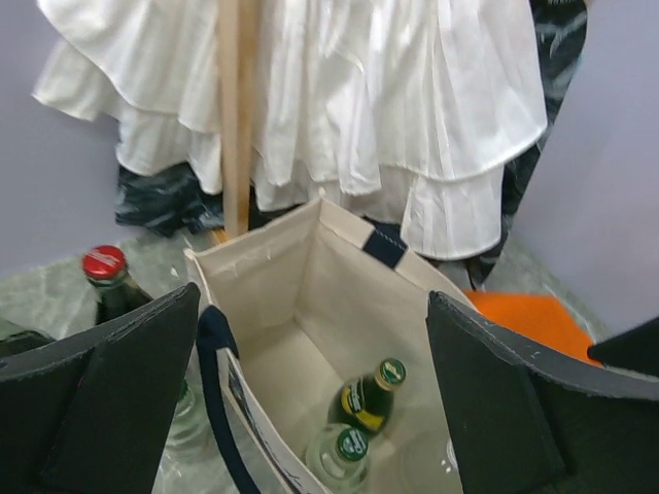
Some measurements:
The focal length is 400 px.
Input: What's the camera depth reading for the point at (x=362, y=163)?
Output: 38.2 cm
Input: What is the depth value of the red-capped bottle seen at (x=107, y=275)?
Output: 27.8 cm
Input: Which is farther out, the point at (x=64, y=368) or the canvas bag seen at (x=267, y=278)?
Output: The canvas bag seen at (x=267, y=278)
Input: From the camera's point of view, is the point at (x=459, y=401) more than 6.2 cm away? Write 1 for yes and 0 for no.
Output: 1
Input: What's the 3D distance the point at (x=64, y=368) to the red-capped bottle seen at (x=107, y=275)?
Output: 22.9 cm
Input: Please tell me the depth of the point at (x=346, y=78) as seen from the camera.
Output: 36.7 cm
Input: Could you estimate how far the point at (x=20, y=426) is from the camera?
Output: 6.2 cm
Input: Who's closer to the camera, the point at (x=299, y=67) or the point at (x=226, y=356)?
Output: The point at (x=226, y=356)
